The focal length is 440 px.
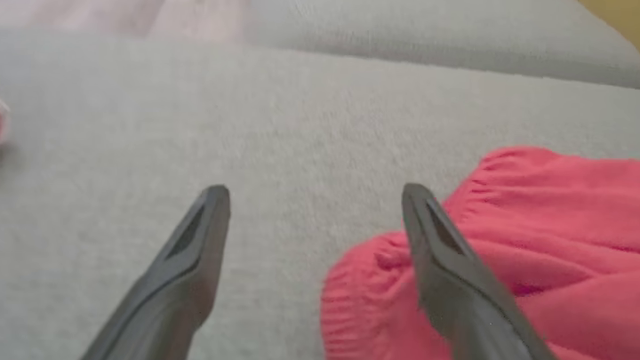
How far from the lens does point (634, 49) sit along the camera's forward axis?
0.639 metres

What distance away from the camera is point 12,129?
21.7 cm

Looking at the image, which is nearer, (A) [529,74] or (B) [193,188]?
(B) [193,188]

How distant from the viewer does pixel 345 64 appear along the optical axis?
1.130 feet

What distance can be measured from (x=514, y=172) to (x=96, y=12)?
51.18 inches

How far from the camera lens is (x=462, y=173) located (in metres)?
0.241

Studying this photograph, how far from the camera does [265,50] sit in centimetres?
34.4

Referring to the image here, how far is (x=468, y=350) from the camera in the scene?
2.79 inches

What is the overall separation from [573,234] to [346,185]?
3.98 inches

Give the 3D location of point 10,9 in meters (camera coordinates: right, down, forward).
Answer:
(-0.825, -0.455, 1.108)

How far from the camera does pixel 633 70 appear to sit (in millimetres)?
597

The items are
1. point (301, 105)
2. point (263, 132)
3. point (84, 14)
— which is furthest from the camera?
point (84, 14)

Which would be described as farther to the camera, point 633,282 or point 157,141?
point 157,141

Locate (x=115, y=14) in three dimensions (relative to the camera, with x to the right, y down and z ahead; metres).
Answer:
(-0.572, -0.463, 1.183)

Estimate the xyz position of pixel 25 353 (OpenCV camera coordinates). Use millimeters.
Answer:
(-95, 56, 138)

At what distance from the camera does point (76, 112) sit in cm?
23.5

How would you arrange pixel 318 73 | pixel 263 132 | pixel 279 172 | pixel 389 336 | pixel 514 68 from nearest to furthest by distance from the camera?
1. pixel 389 336
2. pixel 279 172
3. pixel 263 132
4. pixel 318 73
5. pixel 514 68

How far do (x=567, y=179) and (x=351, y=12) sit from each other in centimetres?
39.6

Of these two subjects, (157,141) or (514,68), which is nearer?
(157,141)

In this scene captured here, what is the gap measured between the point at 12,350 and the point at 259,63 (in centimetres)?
23.8

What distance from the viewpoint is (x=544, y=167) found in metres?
0.201

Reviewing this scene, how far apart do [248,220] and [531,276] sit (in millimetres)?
113

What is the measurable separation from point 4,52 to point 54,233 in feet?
0.601
